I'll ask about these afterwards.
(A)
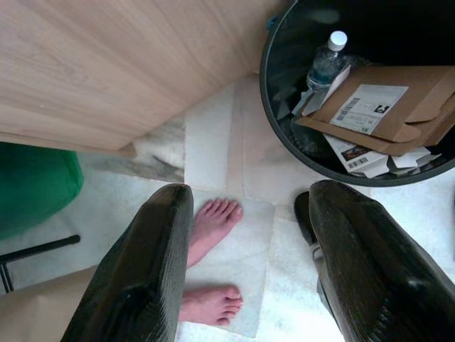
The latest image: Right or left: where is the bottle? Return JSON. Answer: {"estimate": "right"}
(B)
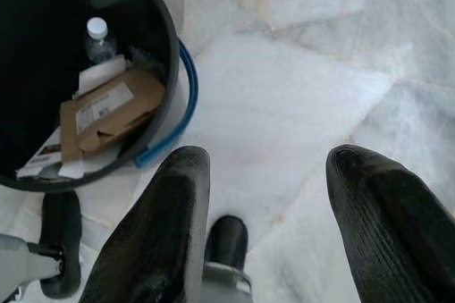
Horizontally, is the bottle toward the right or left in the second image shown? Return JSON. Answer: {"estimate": "left"}
